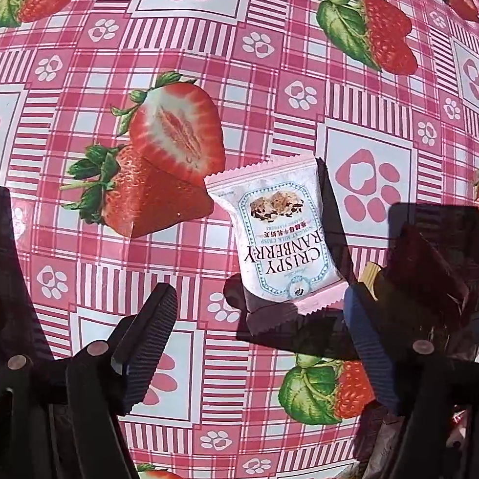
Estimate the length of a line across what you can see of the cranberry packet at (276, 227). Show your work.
Actual size ≈ 7.4 cm
Edges: (258, 164), (303, 314)
Size in pixels = √((303 − 258)² + (314 − 164)²) = 157 px
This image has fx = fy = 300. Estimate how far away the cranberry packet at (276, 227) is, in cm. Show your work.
Distance from the camera = focal length × actual size / size in pixels = 300 × 7.4 / 157 = 14.1 cm
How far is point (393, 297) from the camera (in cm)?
16.0
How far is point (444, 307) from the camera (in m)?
0.168
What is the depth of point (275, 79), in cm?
15.1
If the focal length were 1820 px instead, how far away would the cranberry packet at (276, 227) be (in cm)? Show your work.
Distance from the camera = focal length × actual size / size in pixels = 1820 × 7.4 / 157 = 85.8 cm
